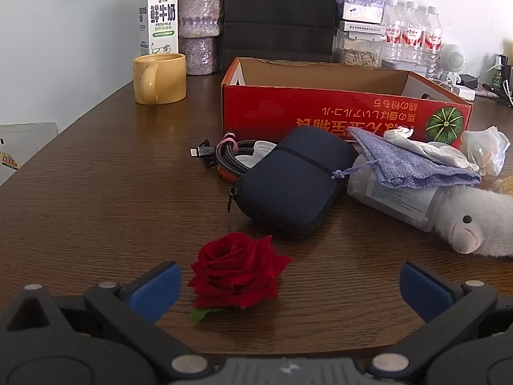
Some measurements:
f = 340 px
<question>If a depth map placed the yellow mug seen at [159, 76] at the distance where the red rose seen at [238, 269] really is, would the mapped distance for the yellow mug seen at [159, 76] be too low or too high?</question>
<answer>too low</answer>
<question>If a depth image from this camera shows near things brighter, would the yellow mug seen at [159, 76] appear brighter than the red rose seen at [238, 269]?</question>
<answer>no</answer>
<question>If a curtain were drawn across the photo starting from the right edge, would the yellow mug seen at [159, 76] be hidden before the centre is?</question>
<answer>no</answer>
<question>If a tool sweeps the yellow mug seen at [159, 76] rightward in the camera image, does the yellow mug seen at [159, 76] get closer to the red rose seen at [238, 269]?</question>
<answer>yes</answer>
